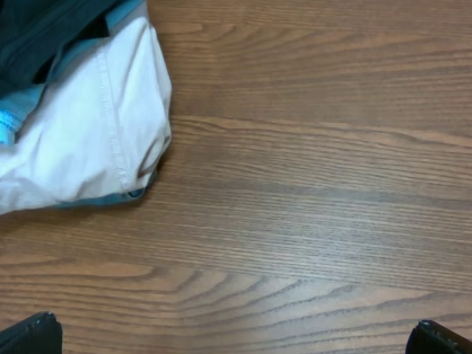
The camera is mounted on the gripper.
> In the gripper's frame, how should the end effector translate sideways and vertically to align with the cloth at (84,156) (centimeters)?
Left: 12.1 cm; down: 2.1 cm
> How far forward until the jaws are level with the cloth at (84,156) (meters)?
0.205 m
